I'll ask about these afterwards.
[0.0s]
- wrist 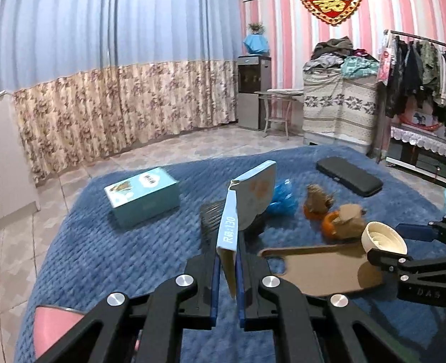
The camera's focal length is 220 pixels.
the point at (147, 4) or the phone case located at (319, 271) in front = phone case located at (319, 271)
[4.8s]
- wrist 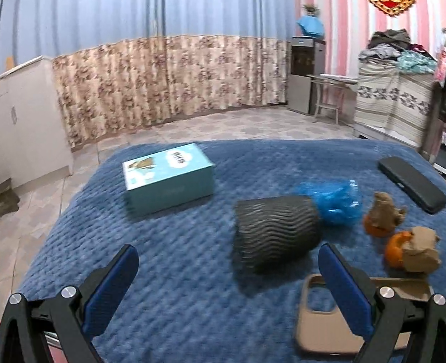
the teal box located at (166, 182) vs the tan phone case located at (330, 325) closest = tan phone case
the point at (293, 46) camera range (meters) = 2.4
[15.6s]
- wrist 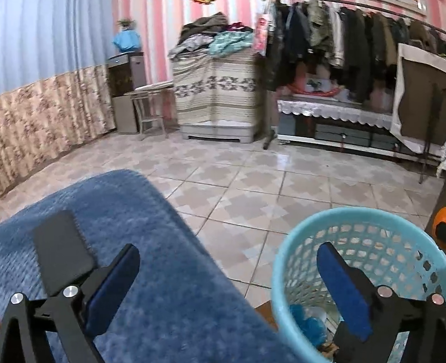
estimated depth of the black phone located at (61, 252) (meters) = 0.2
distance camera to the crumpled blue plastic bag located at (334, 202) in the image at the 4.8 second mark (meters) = 0.2
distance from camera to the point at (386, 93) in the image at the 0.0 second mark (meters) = 1.4
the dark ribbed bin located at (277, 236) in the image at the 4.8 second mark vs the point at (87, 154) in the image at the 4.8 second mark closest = dark ribbed bin located at (277, 236) in the image at the 4.8 second mark
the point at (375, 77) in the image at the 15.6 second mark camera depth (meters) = 1.3
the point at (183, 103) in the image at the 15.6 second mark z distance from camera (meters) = 2.0
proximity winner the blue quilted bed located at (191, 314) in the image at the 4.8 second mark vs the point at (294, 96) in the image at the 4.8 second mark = blue quilted bed located at (191, 314) in the image at the 4.8 second mark
